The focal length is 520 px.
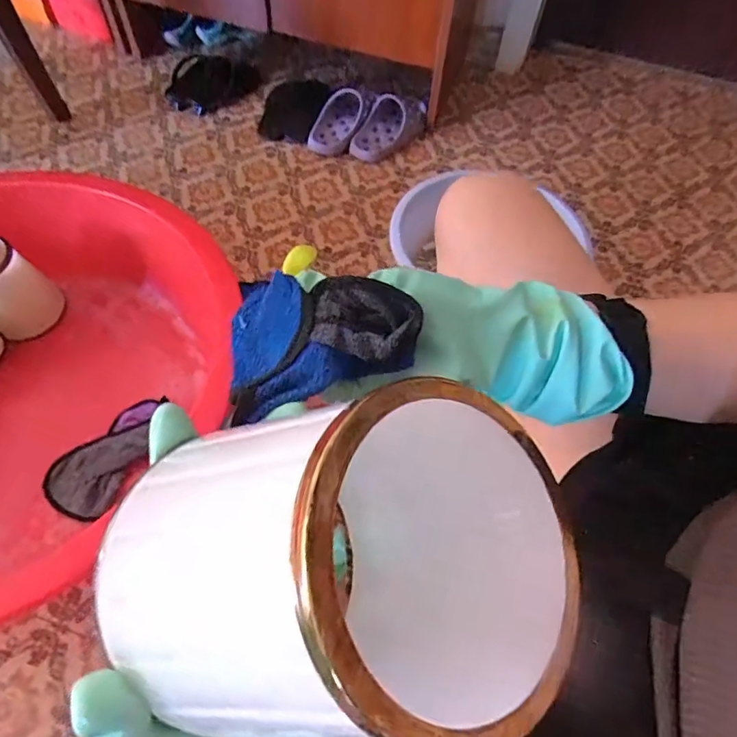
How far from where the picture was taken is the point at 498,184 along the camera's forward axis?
472mm

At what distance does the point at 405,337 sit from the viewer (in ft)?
0.90

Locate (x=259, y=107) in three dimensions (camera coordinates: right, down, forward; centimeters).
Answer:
(-28.6, -68.9, 137.3)

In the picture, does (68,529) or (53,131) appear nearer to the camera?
(68,529)

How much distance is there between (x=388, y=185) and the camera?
119.0 cm

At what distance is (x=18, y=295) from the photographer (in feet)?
2.83

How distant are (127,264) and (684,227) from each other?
1.23 meters

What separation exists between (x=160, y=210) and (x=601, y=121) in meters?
1.26

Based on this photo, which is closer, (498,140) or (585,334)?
(585,334)

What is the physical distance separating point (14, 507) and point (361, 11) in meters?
1.17

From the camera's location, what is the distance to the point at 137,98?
1.36 m

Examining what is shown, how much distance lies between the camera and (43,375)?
891 mm

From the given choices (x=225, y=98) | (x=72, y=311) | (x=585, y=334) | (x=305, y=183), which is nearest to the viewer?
(x=585, y=334)

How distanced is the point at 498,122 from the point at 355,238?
60.8cm

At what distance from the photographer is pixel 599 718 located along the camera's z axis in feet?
0.98

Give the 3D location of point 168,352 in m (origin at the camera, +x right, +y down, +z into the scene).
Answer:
(-0.338, -0.027, 0.882)

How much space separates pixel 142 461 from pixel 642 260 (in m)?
1.06

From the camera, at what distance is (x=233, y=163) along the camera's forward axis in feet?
3.98

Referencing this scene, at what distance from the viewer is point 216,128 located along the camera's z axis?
128.6cm

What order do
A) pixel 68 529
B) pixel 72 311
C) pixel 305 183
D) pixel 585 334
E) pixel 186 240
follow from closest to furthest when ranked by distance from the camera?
1. pixel 585 334
2. pixel 68 529
3. pixel 186 240
4. pixel 72 311
5. pixel 305 183

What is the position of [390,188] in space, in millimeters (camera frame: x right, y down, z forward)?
(51, -410, 1182)

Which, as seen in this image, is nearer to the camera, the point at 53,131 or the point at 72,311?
the point at 72,311

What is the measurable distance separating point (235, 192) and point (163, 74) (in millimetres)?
541
